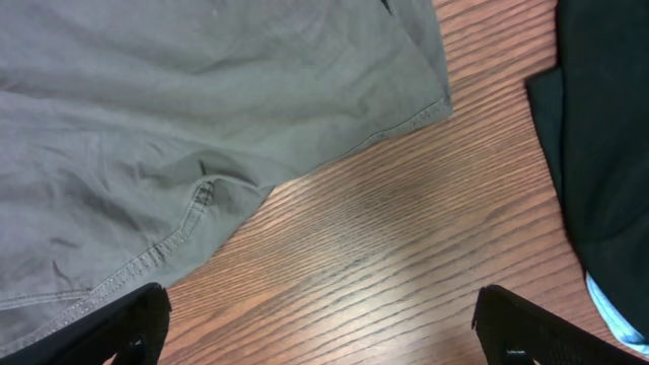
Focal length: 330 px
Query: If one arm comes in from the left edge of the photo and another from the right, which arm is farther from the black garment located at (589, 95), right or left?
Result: left
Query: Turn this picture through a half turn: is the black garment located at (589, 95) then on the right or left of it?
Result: left
